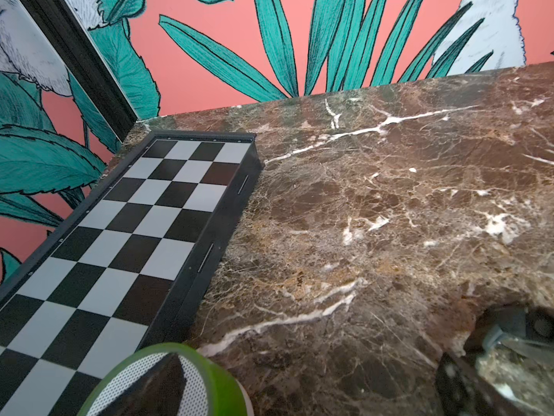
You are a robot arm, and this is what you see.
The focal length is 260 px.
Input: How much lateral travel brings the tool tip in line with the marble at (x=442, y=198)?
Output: Right 119 mm
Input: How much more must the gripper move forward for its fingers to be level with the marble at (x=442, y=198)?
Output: 150 mm
